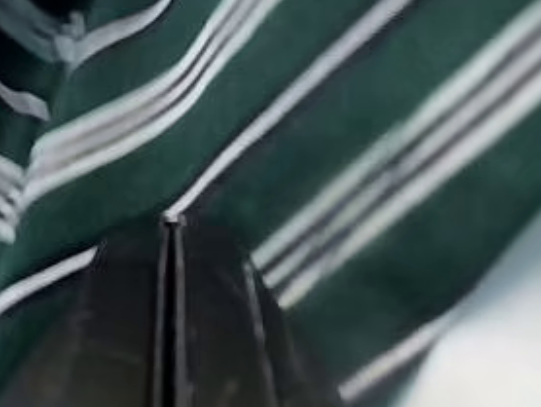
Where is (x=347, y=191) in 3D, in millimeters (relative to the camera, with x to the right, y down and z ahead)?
(12, -2, 104)

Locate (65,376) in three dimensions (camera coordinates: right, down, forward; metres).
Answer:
(-0.021, 0.018, 0.059)

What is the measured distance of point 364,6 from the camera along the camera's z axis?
106 mm

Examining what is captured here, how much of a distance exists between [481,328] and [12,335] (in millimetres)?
80

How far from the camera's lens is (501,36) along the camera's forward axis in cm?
10.2

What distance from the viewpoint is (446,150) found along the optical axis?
0.103 m

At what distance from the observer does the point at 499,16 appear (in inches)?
4.02

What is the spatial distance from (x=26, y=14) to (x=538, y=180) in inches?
4.57

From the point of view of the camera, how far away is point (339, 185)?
0.340ft

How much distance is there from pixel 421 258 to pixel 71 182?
0.063 meters

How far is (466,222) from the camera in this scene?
102 millimetres

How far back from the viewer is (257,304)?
7.1 centimetres

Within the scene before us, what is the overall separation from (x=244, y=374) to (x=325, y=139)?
0.169ft

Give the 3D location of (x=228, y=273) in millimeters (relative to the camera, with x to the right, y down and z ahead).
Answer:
(-5, 9, 74)

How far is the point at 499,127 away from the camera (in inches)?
4.02

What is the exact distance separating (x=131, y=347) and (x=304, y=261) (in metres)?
0.044

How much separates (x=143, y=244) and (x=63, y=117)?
5.3 centimetres

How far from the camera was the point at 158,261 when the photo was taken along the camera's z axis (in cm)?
7.5
